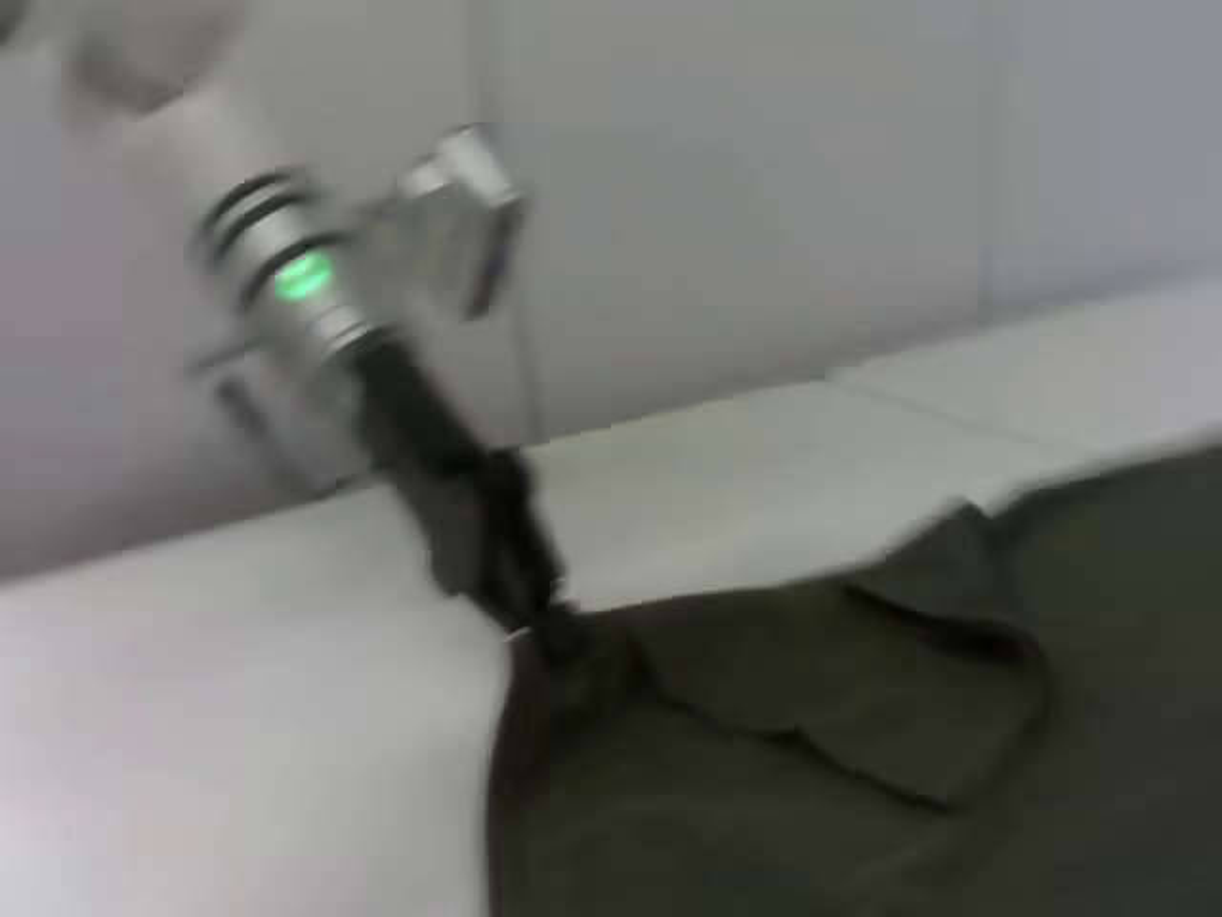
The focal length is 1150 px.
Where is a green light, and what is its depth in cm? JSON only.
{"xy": [312, 272], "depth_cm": 45.1}
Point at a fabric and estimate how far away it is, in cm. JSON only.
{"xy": [969, 725], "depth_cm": 40.9}
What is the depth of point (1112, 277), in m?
0.975
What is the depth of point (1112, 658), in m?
0.441
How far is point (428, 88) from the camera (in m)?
0.761
